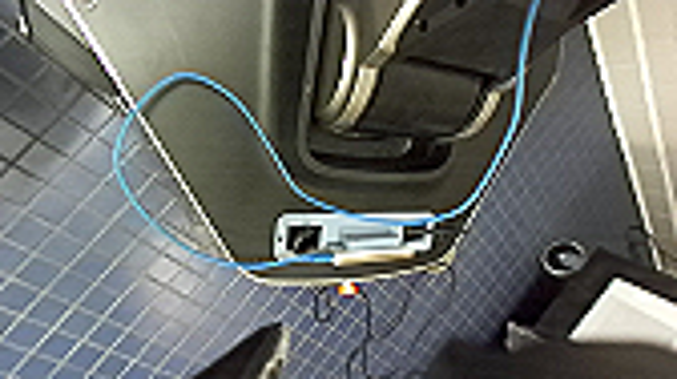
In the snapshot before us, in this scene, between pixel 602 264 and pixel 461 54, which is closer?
pixel 461 54

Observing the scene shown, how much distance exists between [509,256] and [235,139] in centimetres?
109.3

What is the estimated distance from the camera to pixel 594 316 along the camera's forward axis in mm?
1012

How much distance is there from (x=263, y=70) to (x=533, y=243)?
118.0 cm

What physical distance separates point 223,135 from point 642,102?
1.336 metres

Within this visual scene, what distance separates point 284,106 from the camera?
353mm

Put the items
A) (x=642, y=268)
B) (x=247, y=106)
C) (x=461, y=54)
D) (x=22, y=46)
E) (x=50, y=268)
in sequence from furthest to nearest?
(x=642, y=268), (x=50, y=268), (x=22, y=46), (x=247, y=106), (x=461, y=54)

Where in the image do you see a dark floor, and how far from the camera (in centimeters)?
(90, 251), 61.3 centimeters

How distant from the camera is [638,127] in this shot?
118.5 cm

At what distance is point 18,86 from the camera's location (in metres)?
0.509

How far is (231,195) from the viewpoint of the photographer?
35.5cm

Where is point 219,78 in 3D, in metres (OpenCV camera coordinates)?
(-0.104, -0.111, 0.330)

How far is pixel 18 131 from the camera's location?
20.59 inches

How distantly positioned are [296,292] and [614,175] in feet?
4.139

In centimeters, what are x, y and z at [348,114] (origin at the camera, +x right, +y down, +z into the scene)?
(1.3, -7.5, 31.9)

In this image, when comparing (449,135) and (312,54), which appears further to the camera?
(449,135)

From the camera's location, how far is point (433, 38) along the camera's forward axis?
10.63 inches

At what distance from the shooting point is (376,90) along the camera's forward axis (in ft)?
1.004
